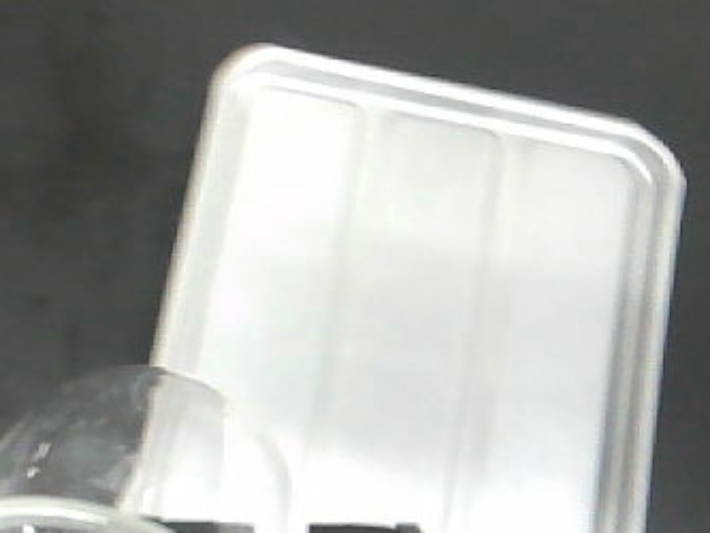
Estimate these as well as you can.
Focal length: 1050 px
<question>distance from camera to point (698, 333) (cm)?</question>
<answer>Roughly 34.0 centimetres.</answer>
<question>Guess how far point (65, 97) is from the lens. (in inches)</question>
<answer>12.7 inches from the camera.</answer>
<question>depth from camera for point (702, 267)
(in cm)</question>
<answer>I'd say 34.6 centimetres.</answer>
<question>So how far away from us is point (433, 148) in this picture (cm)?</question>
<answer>33.7 centimetres.</answer>
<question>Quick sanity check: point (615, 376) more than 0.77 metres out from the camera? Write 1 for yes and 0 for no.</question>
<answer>0</answer>
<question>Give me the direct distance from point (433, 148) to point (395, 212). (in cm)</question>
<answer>They're about 2.5 centimetres apart.</answer>
